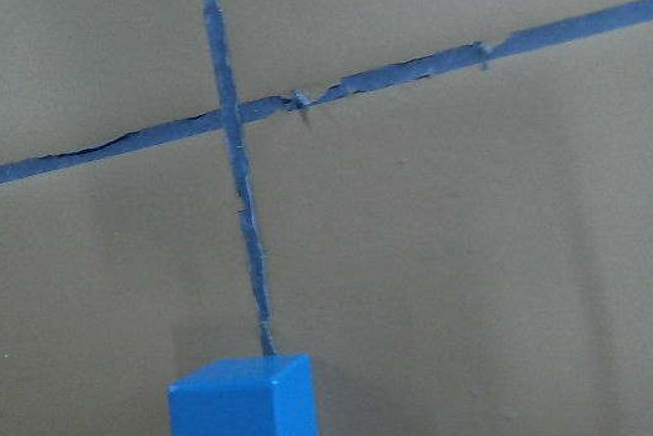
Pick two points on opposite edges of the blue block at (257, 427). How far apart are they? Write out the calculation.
Real size ~ 6.7 cm
Edges: (173, 435), (316, 423)
Apparent size = sqrt((316 - 173)**2 + (435 - 423)**2) = 144 px
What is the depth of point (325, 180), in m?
0.282
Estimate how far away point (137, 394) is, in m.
0.305
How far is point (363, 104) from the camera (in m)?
0.278
